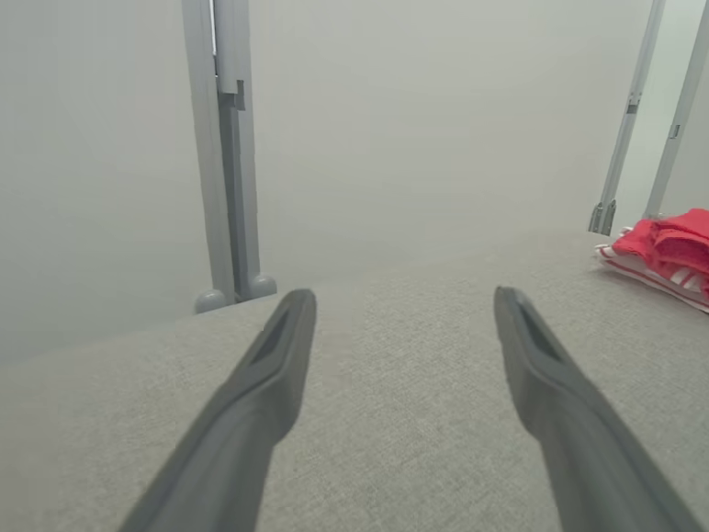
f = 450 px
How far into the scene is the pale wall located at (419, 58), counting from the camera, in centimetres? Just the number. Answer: 67.6
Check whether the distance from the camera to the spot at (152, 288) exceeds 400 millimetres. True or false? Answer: true
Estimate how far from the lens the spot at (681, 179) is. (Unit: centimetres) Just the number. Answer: 95.9
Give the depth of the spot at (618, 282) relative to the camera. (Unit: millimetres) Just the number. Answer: 395
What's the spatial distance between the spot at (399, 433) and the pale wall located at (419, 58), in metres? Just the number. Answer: 0.617
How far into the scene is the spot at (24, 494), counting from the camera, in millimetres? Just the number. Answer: 183
